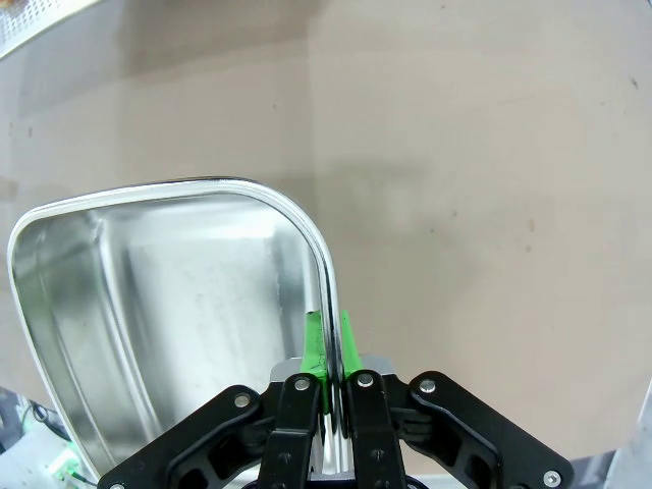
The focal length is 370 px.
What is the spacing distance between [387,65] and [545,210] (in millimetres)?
207

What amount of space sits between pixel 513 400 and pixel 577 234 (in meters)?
0.191

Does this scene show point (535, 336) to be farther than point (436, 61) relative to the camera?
Yes

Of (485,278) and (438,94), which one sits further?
(485,278)

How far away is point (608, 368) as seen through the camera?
33.3cm

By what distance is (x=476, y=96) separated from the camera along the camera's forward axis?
310 millimetres

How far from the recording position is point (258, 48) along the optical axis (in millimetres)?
322

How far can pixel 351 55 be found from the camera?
316mm

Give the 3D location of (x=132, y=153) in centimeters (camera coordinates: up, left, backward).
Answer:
(10.6, 20.7, -34.8)

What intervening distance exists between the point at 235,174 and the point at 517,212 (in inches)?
10.73

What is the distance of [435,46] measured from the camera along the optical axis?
30.6 cm

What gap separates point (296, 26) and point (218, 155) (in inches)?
5.89

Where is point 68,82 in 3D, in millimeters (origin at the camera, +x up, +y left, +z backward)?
(212, 320, -344)

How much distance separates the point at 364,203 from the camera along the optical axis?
1.099ft

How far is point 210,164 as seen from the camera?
13.47 inches

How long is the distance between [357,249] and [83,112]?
35.5 cm

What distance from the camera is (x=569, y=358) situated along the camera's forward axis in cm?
33.6

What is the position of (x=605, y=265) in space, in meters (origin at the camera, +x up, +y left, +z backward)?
(-0.014, -0.301, -0.319)

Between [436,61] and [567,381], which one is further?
[567,381]

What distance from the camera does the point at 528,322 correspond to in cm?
33.6

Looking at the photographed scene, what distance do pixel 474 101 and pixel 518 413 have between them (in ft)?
1.099
